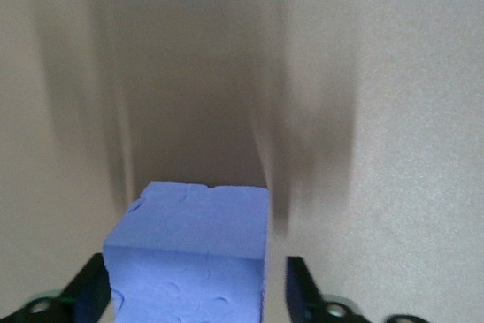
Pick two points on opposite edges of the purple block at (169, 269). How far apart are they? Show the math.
Actual size ≈ 5.6 cm
Edge pixels: (108, 269), (264, 269)
Size in the image = 264 − 108 = 156 px
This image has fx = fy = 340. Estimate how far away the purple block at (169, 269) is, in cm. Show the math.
Depth = focal length × actual size / size in the image = 340 × 5.6 / 156 = 12.2 cm
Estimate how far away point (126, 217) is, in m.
0.14
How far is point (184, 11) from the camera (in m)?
0.15
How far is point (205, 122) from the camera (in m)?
0.16
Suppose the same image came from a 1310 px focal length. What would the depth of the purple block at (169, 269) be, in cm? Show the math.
Depth = focal length × actual size / size in the image = 1310 × 5.6 / 156 = 47.0 cm
